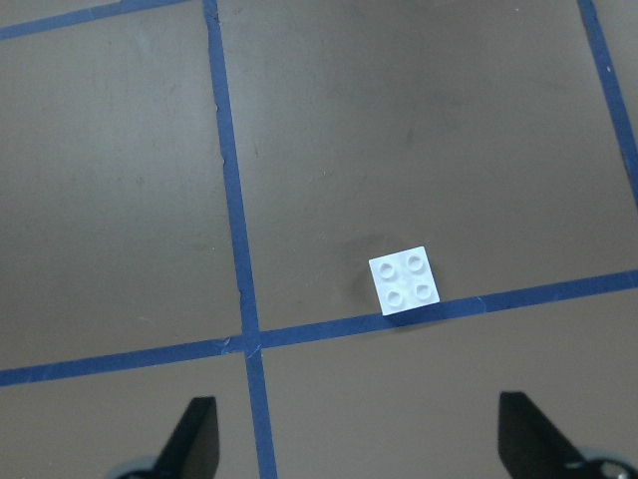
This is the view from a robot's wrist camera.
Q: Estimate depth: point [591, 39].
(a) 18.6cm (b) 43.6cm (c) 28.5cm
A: c
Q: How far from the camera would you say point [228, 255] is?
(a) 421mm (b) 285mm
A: b
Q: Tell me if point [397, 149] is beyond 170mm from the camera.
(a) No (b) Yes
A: b
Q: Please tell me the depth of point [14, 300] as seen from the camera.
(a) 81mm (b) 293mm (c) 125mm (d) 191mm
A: b
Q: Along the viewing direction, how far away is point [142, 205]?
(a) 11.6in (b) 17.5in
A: a
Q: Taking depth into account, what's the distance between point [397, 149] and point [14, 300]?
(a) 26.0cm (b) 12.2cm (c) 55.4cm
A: a
